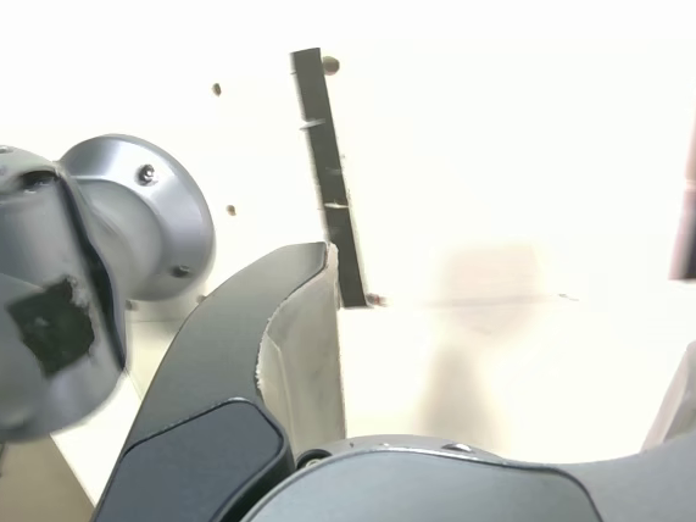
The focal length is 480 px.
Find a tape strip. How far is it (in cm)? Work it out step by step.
Pixel: (329, 170)
Edge pixels: (304, 51), (354, 308)
Size in pixels = √((354 − 304)² + (308 − 51)²) = 262 px
Real size ≈ 15.0 cm
Depth = focal length × real size / size in pixels = 480 × 15.0 / 262 = 27.5 cm
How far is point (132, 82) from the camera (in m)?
0.26
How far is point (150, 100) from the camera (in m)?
0.26
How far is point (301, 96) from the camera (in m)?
0.25
